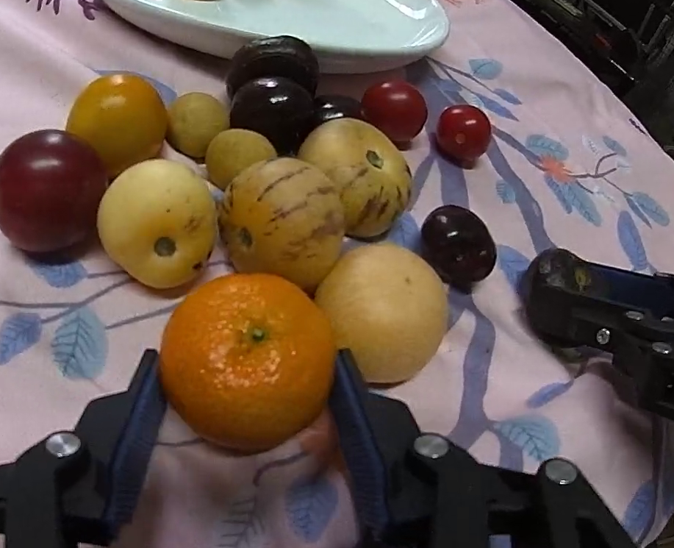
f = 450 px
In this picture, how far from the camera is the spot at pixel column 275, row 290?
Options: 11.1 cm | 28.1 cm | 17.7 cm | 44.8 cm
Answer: 11.1 cm
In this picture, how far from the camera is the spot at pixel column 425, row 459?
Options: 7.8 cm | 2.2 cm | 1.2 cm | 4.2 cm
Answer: 7.8 cm
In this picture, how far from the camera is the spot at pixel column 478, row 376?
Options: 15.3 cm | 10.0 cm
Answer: 15.3 cm
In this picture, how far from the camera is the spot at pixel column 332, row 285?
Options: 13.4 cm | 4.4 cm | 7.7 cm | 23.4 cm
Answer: 13.4 cm
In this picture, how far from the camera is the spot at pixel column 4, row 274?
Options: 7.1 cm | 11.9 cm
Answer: 11.9 cm
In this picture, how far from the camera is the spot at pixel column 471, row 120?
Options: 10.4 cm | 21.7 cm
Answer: 21.7 cm
